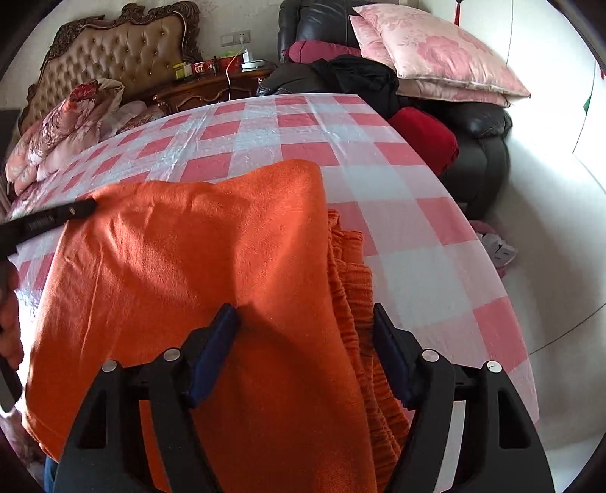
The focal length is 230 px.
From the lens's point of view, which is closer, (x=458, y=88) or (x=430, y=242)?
(x=430, y=242)

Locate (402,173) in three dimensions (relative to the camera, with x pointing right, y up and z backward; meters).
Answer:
(0.103, 0.081, -0.219)

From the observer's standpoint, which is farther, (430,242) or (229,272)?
(430,242)

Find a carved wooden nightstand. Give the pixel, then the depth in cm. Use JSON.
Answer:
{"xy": [212, 89], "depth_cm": 78.9}

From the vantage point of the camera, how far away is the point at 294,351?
85 mm

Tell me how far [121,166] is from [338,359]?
389mm

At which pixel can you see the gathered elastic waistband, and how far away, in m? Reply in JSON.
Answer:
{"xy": [352, 288], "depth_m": 0.116}

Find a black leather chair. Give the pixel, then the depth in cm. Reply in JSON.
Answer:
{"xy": [481, 129], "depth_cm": 53.8}

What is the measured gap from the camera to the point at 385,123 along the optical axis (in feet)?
1.000

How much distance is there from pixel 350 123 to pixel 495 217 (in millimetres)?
811

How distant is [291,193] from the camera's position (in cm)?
12.7

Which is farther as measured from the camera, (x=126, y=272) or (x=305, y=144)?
(x=305, y=144)

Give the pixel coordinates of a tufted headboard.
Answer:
(125,53)

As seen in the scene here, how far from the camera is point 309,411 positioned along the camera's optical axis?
0.074m

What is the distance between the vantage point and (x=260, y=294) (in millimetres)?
103

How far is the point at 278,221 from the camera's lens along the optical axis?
0.396ft

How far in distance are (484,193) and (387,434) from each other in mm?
879

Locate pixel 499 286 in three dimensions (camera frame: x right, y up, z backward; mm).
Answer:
(156, -28, -137)

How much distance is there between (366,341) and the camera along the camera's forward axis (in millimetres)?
103

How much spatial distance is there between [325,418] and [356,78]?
72.6cm

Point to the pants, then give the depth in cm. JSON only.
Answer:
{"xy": [197, 273], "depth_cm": 11.8}

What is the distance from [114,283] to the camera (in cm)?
11.6
